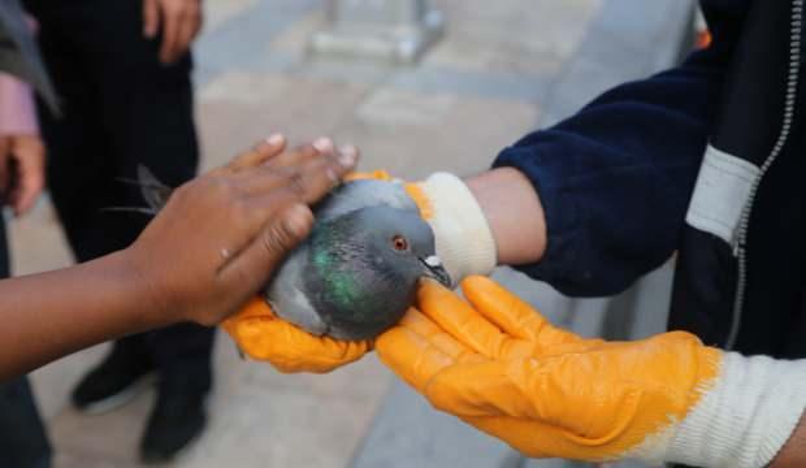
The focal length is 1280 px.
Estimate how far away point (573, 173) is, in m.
1.079
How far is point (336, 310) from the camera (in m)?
0.977
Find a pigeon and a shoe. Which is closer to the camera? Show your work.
Pigeon: at (346, 260), depth: about 96.8 cm
Shoe: at (113, 382), depth: about 167.2 cm
Comparison: 96.8 < 167.2
Answer: pigeon
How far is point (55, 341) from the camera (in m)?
0.938
